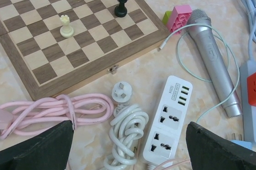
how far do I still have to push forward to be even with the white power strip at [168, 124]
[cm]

10 cm.

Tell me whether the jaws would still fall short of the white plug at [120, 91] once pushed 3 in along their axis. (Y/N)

Y.

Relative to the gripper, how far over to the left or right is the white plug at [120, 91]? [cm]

1 cm to the left.

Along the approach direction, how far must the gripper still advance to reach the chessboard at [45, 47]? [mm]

213 mm.

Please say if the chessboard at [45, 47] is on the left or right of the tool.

Left.

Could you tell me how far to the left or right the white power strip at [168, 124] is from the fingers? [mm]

67 mm to the right.

